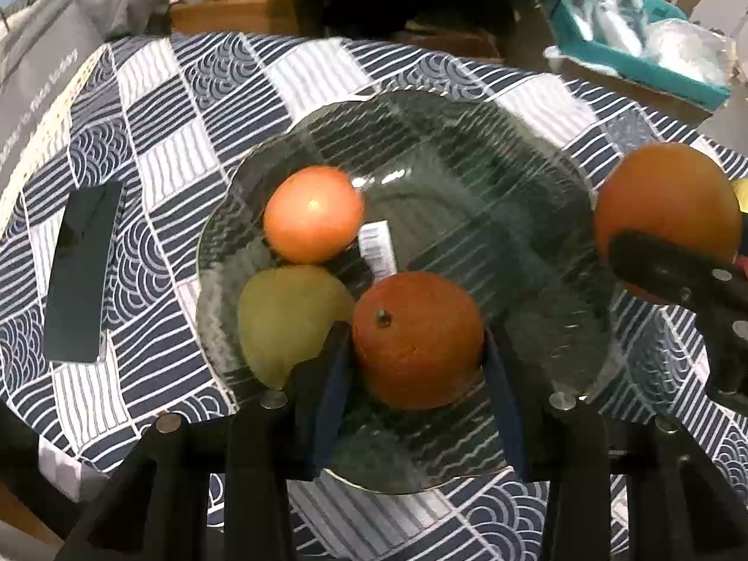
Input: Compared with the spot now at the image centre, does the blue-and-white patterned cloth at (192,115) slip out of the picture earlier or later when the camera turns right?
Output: earlier
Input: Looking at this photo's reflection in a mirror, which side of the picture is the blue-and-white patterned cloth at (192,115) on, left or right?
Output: right
